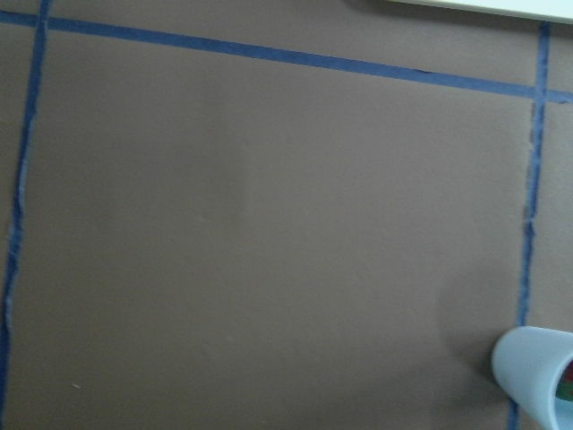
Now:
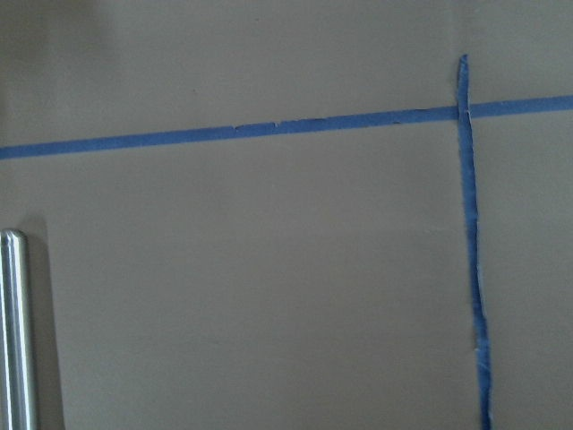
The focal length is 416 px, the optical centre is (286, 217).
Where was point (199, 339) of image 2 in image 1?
out of view
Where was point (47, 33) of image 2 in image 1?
out of view
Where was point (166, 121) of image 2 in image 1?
out of view
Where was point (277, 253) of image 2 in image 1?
out of view
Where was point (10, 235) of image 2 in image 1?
out of view
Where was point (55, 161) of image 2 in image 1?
out of view
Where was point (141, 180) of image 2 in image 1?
out of view
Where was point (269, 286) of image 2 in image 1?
out of view
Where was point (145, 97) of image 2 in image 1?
out of view
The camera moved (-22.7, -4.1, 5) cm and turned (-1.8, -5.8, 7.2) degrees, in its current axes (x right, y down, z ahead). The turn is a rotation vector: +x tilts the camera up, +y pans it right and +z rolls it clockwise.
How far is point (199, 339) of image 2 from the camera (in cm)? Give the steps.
In image 1: out of view, so can't triangulate
Depth ≈ 32.2 cm
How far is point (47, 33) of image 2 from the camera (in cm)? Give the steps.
In image 1: out of view, so can't triangulate
Depth ≈ 33.1 cm
